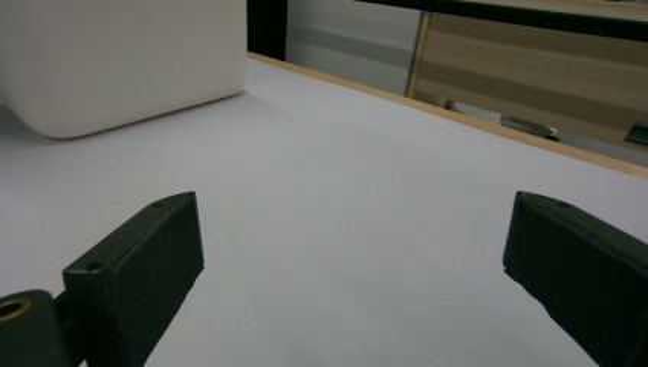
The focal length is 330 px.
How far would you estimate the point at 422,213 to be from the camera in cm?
25.5

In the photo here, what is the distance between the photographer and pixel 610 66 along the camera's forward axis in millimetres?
1069

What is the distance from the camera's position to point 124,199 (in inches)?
9.59

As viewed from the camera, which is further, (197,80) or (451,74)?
(451,74)

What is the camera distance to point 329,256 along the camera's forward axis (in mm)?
211

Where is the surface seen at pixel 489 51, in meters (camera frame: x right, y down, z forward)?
(0.636, -0.505, 1.263)

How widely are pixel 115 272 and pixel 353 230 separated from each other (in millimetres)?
184

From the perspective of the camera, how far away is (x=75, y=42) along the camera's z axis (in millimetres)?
274

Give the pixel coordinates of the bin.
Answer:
[115,63]

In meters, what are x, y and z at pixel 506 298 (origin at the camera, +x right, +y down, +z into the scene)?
(0.106, 0.067, 0.191)

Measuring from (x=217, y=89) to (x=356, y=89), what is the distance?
0.205 m

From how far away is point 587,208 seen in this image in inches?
10.80

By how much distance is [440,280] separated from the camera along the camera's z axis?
0.200 meters

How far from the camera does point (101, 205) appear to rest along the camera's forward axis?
23.6cm

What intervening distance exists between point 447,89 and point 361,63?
417 mm

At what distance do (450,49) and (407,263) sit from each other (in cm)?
136.5

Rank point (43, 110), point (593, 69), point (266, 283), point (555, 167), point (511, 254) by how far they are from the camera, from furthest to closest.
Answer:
point (593, 69), point (555, 167), point (43, 110), point (266, 283), point (511, 254)
